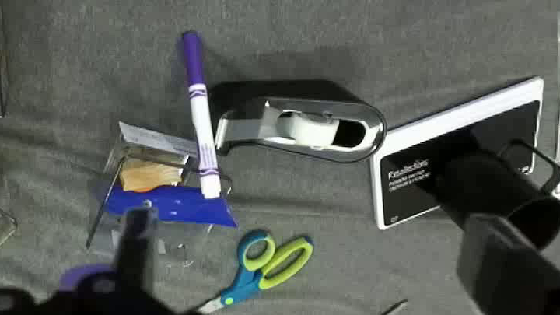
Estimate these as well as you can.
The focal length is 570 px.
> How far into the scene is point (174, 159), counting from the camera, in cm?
49.5
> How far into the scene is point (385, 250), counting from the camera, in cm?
71.1
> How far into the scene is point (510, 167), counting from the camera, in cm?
63.1
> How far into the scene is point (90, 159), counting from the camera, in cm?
51.7
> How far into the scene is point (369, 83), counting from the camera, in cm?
57.2
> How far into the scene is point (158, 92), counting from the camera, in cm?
51.0
